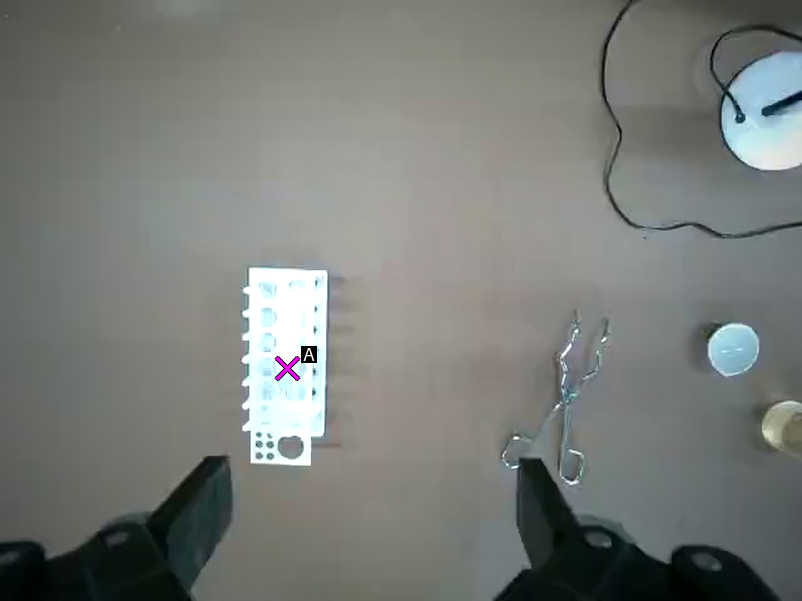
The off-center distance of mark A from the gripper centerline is 128 millimeters left.
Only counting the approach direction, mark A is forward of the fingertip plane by 381 millimeters.
